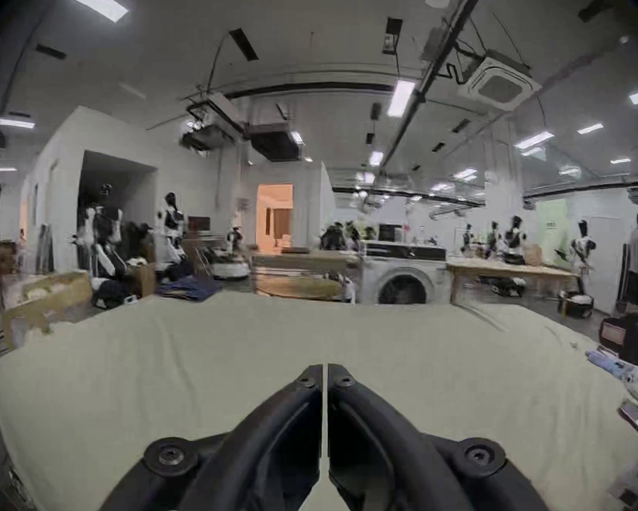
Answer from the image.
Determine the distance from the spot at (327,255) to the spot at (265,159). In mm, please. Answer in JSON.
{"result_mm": 5710}

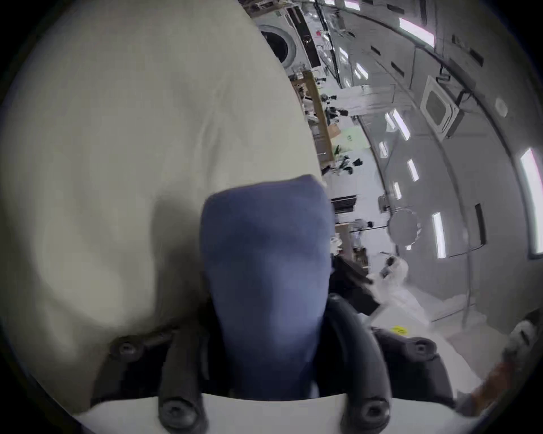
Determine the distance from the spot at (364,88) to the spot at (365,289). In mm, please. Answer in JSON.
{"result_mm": 7707}

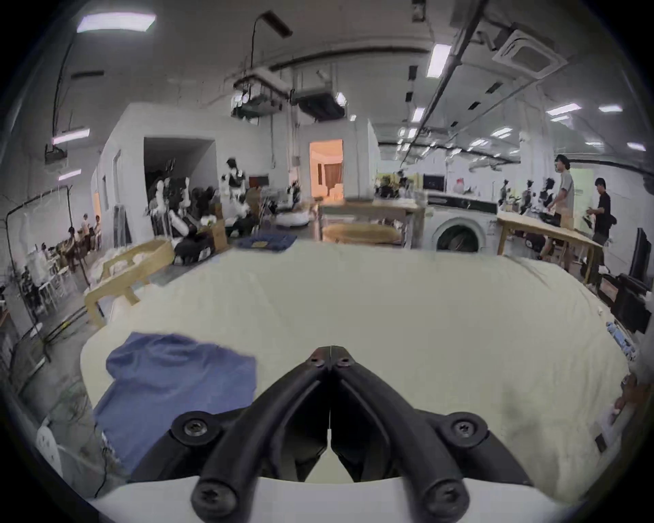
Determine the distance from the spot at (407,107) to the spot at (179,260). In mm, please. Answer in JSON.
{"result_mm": 9120}

